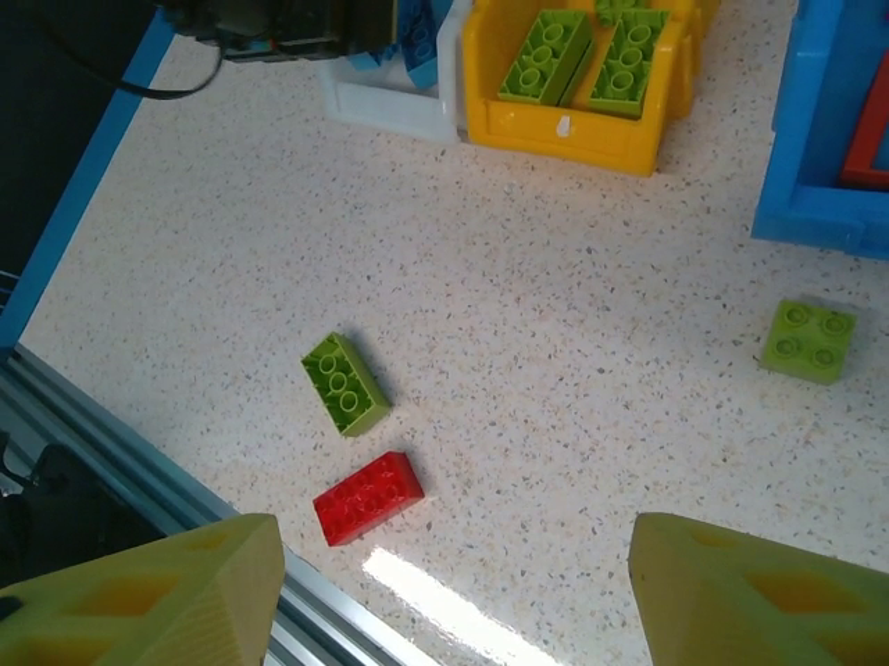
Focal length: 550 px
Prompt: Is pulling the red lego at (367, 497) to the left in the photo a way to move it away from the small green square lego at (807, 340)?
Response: Yes

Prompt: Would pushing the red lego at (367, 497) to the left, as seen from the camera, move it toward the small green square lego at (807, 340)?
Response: No

